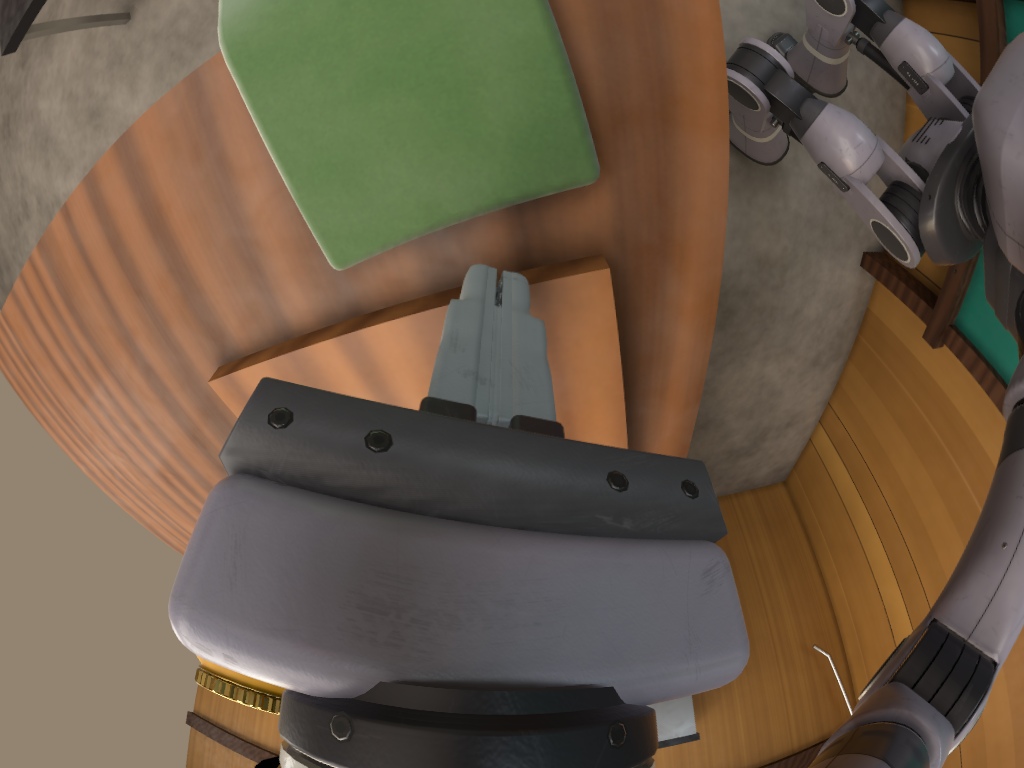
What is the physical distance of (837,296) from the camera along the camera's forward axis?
108.0cm

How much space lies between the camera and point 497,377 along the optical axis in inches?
3.79

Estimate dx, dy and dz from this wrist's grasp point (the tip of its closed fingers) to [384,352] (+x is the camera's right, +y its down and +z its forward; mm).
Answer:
(-53, 18, 30)

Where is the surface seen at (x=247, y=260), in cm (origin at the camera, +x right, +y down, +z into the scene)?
(-13.3, -6.2, 15.7)

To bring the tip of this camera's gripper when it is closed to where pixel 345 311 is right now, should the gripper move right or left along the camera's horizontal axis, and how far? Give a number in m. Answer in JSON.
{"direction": "left", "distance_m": 0.075}

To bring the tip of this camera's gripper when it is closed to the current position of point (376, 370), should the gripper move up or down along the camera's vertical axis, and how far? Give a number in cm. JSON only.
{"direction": "down", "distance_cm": 2.7}

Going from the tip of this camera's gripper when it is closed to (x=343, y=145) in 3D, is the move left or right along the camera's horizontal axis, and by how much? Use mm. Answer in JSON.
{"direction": "left", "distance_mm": 55}

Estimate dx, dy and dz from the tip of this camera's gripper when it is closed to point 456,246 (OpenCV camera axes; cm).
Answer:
(-1.6, -2.6, 1.0)

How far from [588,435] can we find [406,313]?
0.403 ft

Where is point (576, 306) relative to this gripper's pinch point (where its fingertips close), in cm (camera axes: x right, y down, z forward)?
(3.6, 0.0, 1.4)

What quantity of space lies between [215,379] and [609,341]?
22.9 cm

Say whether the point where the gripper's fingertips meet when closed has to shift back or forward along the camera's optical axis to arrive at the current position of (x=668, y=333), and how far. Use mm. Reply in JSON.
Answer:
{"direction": "forward", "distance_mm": 41}

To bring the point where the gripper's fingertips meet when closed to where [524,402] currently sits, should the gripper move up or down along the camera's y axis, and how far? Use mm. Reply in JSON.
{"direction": "down", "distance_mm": 38}

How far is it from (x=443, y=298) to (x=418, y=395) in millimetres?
57

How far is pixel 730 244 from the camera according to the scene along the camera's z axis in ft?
3.263

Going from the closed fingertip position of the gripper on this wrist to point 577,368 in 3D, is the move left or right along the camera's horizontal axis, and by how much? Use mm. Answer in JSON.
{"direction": "right", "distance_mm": 40}

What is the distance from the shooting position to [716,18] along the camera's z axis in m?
0.086

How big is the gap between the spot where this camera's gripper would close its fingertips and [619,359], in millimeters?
72

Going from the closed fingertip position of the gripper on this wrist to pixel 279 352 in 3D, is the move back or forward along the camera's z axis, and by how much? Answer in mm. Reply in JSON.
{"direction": "forward", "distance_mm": 33}

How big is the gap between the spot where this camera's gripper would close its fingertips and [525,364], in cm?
5.7
